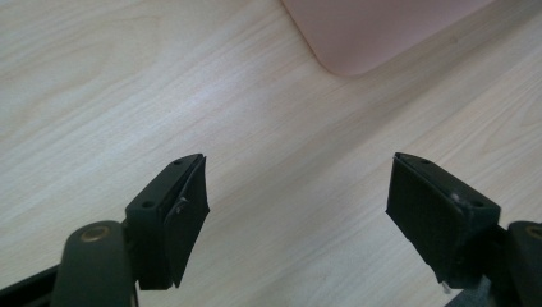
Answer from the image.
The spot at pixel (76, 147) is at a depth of 14.7 cm.
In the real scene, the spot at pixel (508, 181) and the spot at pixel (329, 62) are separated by 16.0 cm, point to point.
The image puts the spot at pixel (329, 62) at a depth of 17.4 cm.
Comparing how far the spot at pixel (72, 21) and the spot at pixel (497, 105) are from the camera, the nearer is the spot at pixel (72, 21).
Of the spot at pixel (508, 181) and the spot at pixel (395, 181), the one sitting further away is the spot at pixel (508, 181).
